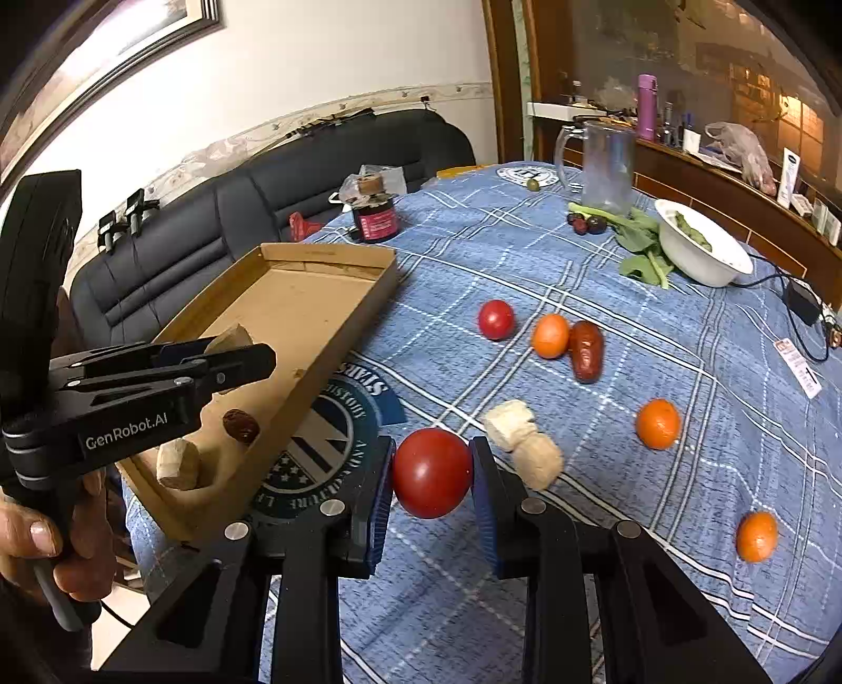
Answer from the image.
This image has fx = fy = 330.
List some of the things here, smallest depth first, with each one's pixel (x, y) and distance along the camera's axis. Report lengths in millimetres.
beige food chunk: [236, 336]; 150 mm
beige food chunk: [537, 460]; 160 mm
orange fruit: [658, 424]; 162 mm
beige food chunk: [177, 464]; 163 mm
beige food chunk: [507, 424]; 175 mm
dried red date: [238, 424]; 198 mm
orange fruit: [550, 337]; 219 mm
cardboard box: [310, 303]; 314 mm
green leafy vegetable: [638, 232]; 324 mm
clear glass pitcher: [608, 175]; 347 mm
black leather sofa: [208, 225]; 865 mm

